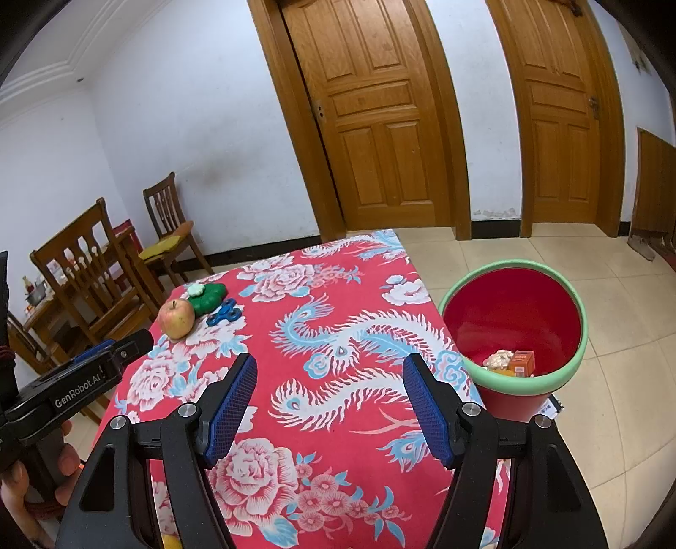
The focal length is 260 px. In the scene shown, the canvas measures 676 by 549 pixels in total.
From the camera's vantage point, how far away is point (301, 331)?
0.355 metres

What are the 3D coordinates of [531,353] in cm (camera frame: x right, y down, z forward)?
(40.1, 13.0, 40.3)

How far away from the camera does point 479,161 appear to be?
3.814ft

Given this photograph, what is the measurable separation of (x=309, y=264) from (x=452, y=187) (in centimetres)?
129.6

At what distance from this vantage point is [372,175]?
1.646 m

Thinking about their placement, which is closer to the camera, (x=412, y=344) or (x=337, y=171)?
(x=412, y=344)

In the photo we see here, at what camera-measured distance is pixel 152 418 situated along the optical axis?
277 millimetres

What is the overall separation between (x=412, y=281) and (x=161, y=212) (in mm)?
2098

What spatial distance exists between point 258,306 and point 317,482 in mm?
309

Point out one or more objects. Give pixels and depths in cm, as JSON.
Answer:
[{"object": "crumpled pale wad", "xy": [499, 359], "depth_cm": 45.4}, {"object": "small orange carton", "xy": [521, 362], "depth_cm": 40.0}]

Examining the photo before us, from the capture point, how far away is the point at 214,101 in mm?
1256

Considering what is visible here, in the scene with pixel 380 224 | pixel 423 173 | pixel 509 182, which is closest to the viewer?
pixel 509 182

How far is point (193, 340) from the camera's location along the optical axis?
0.406 metres

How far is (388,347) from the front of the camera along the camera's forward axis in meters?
0.291

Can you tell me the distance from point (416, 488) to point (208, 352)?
341mm

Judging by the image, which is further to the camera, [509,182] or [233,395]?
[509,182]

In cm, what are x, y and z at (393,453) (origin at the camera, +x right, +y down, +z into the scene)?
(5.3, 14.1, 18.8)

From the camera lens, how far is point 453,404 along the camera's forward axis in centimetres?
7.6
